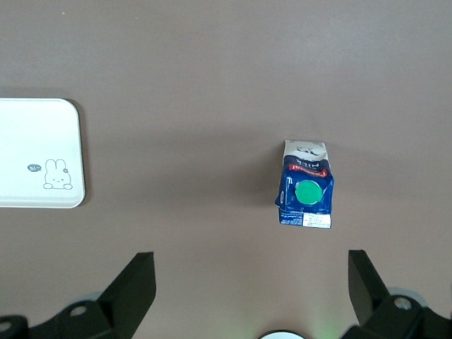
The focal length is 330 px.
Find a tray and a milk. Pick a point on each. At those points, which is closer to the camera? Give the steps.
Tray: pixel (38, 153), depth ≈ 64.5 cm
Milk: pixel (307, 191), depth ≈ 43.4 cm
Compare the depths: 43.4 < 64.5
Answer: milk
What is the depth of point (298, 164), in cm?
48.3
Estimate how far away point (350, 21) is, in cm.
58.5
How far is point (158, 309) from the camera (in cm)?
70.2
